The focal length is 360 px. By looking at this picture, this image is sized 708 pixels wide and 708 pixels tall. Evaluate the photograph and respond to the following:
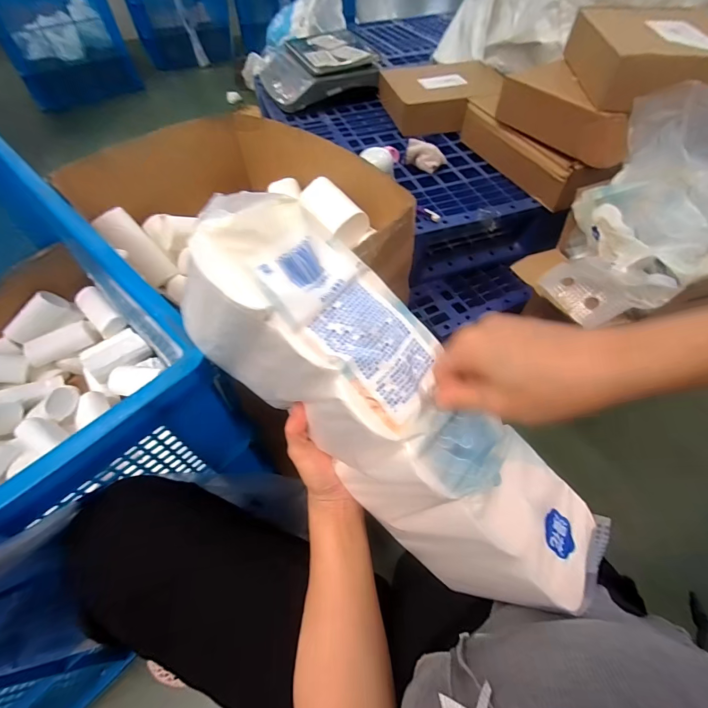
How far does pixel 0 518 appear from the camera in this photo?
9.83 inches

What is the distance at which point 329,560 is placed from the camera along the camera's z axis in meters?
0.32

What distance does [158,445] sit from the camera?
0.36 metres

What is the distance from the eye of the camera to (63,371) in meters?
0.85

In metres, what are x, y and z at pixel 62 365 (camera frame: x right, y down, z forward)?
(-0.700, 0.028, 0.857)

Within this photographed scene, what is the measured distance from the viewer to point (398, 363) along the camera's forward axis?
0.833ft

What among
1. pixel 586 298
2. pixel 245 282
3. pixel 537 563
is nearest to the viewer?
pixel 245 282

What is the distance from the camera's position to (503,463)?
278 mm

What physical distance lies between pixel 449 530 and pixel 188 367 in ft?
0.83

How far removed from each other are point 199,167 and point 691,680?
0.88 meters

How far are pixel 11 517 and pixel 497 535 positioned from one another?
0.35m

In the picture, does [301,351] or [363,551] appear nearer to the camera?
[301,351]

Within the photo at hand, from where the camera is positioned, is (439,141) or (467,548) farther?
(439,141)

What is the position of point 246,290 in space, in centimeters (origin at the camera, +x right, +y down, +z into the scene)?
(-6.6, -3.9, 21.8)

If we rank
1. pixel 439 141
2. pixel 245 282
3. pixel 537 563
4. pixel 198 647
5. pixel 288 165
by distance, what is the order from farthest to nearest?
pixel 439 141 > pixel 288 165 > pixel 198 647 > pixel 537 563 > pixel 245 282

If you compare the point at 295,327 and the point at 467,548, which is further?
the point at 467,548

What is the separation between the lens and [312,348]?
229mm

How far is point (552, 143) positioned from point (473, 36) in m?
0.74

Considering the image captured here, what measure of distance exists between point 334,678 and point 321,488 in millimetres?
139

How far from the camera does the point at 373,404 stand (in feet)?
0.78

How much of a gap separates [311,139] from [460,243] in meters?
0.46

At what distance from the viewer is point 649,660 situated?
195 millimetres

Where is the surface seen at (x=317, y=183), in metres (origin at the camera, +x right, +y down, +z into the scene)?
(-0.062, -0.287, 0.603)
